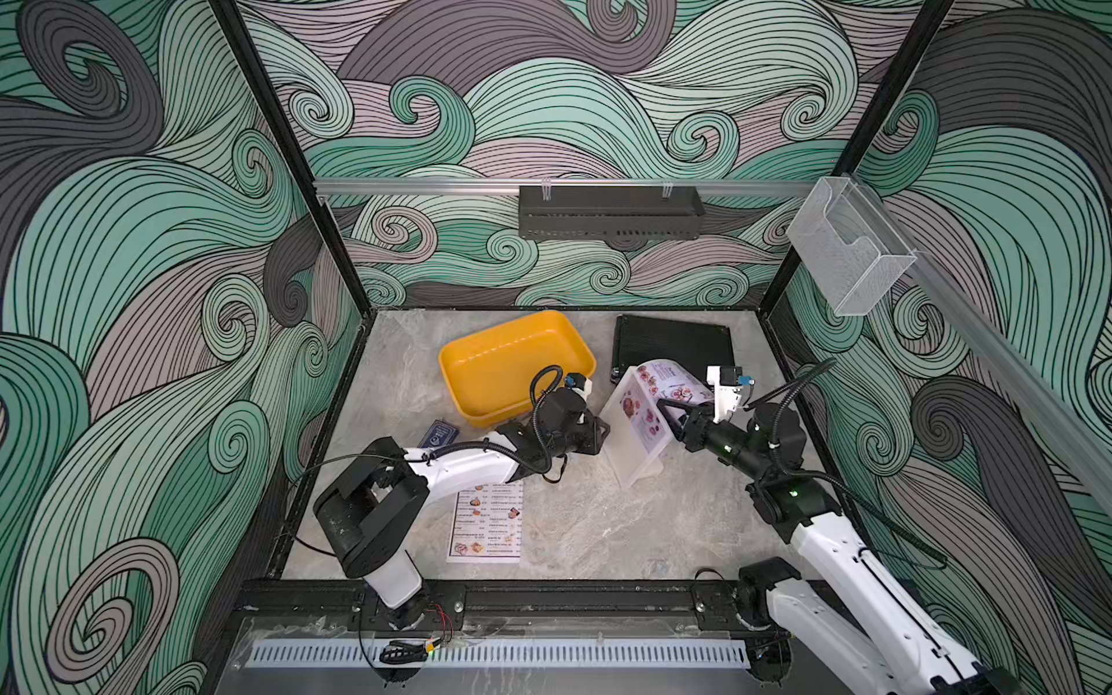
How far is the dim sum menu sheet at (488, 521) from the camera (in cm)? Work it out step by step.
Real span ≈ 14.4 cm
Endpoints: (452, 521), (523, 521)
Span in pixels = 523 − 452 = 71 px
Focal length ≈ 420 px
Depth = focal length × real span / span in pixels = 420 × 14.4 / 71 = 85.2 cm
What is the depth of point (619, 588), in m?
0.78
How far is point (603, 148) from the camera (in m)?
0.92
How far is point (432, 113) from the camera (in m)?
0.87
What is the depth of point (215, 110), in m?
0.72
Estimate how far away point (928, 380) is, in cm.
75.4
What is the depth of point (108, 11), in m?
0.55
